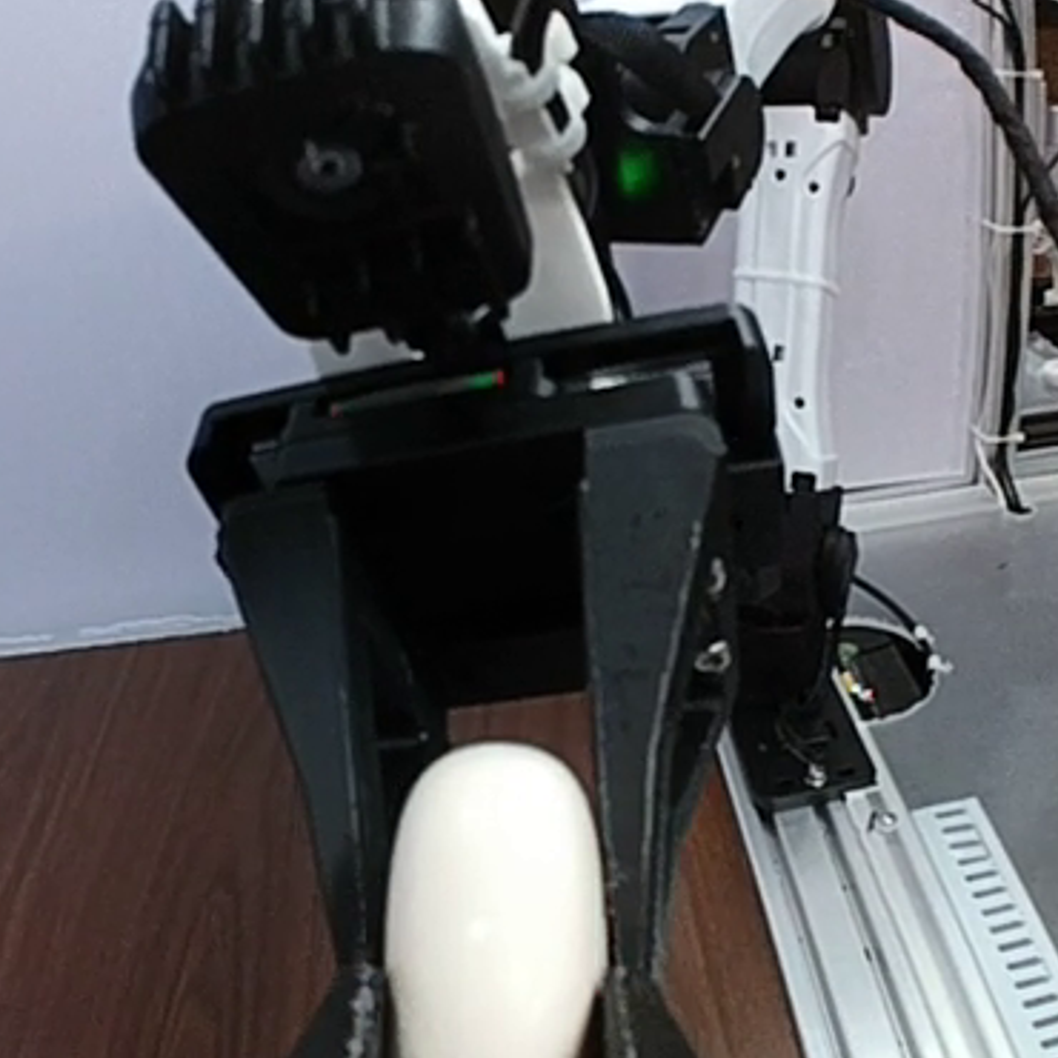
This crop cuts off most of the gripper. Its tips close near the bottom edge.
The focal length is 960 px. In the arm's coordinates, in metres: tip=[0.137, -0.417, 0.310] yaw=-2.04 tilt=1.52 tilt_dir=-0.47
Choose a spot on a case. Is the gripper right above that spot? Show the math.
Case: at (493, 947)
Where the gripper would land: (493, 1014)
Gap right in the image: about 0.002 m
Gap up in the image: about -0.002 m
Image right, in the arm's axes = (cos(yaw), sin(yaw)) = (cos(-2.04), sin(-2.04)) = (-0.452, -0.892)
Image up, in the arm's axes = (-sin(yaw), cos(yaw)) = (0.892, -0.452)
Move = gap right * image right + gap up * image up = 0.002 * (-0.452, -0.892) + (-0.002) * (0.892, -0.452) = (-0.003, -0.001) m
Goal = tip + move = (0.137, -0.417) + (-0.003, -0.001) = (0.134, -0.418) m
Distance to move = sqrt((-0.003)^2 + (-0.001)^2) = 0.003 m
Lined up (within 0.02 m)? 0.003 < 0.02, so yes
